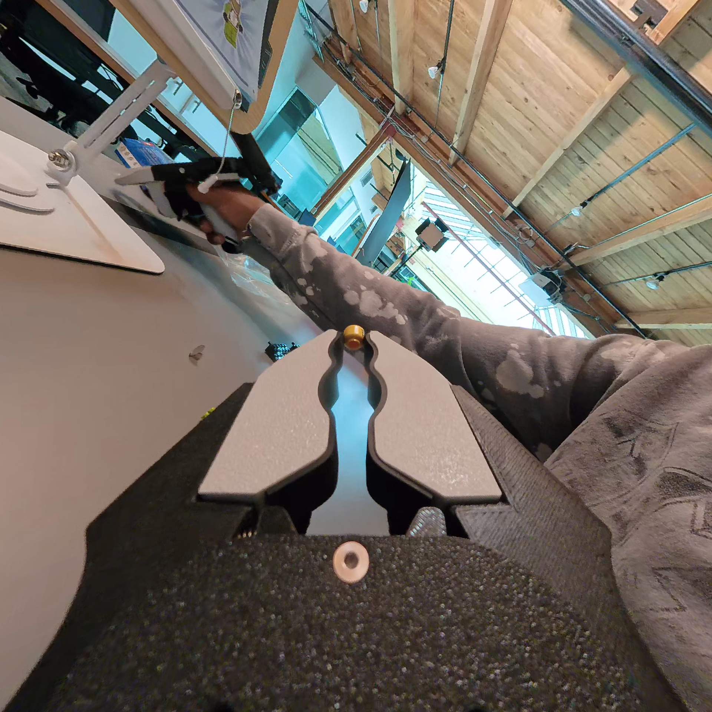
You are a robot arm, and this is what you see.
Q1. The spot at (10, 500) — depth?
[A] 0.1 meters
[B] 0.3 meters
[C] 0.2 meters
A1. A

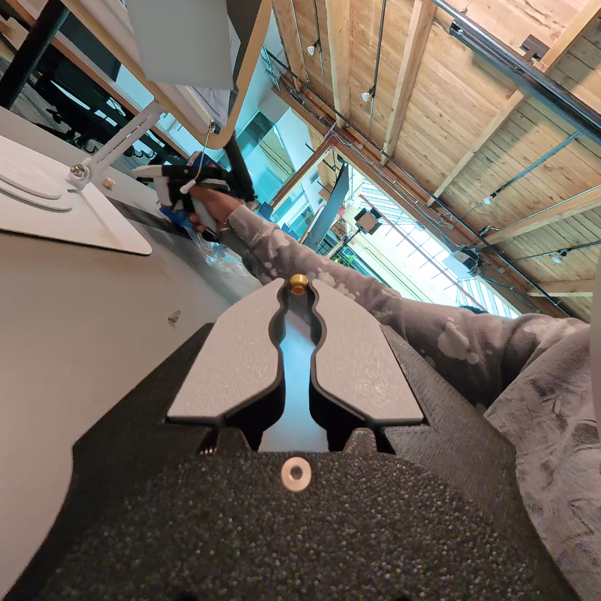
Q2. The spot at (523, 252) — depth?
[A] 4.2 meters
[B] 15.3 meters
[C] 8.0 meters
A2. A

